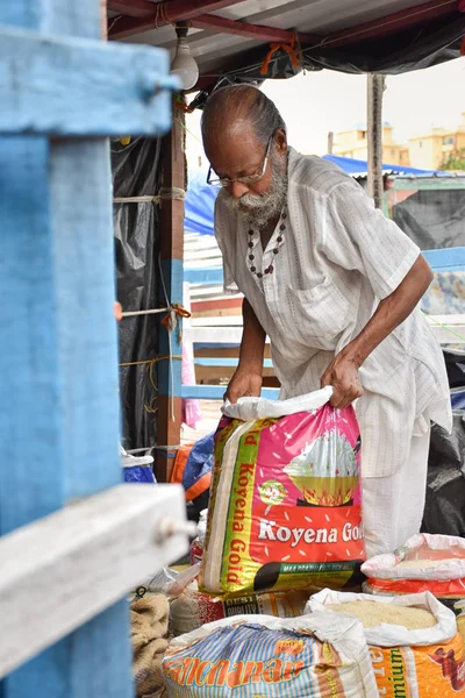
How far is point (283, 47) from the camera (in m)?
4.787
